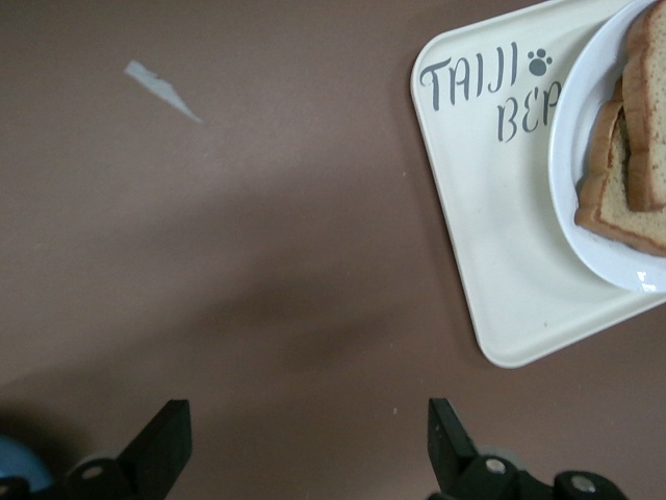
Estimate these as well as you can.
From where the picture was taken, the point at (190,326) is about 0.289 m away.
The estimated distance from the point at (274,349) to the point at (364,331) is 0.071 m.
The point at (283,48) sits 0.269 m from the camera.
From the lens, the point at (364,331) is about 0.316 m away.
